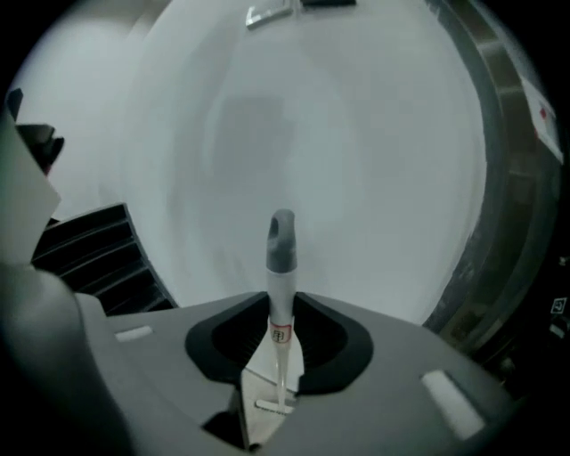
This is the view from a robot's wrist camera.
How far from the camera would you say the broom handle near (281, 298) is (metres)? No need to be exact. 0.10 metres, roughly.
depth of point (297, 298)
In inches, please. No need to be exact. 4 inches or so.
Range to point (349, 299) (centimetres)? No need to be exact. That's 15 centimetres.
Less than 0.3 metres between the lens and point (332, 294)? yes
